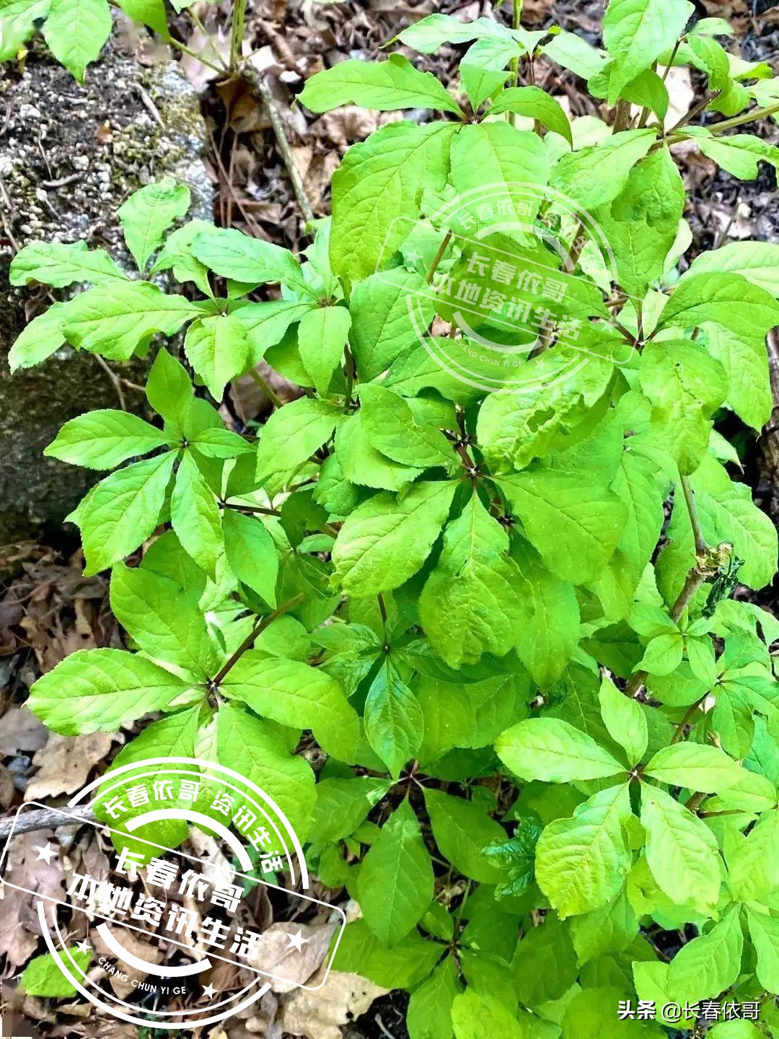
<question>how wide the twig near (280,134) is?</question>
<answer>Best guess: 0.005 m.</answer>
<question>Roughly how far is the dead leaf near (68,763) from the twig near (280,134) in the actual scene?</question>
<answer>Looks like 0.346 m.</answer>
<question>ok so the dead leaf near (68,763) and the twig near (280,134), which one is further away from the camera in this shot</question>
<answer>The more distant is the twig.</answer>
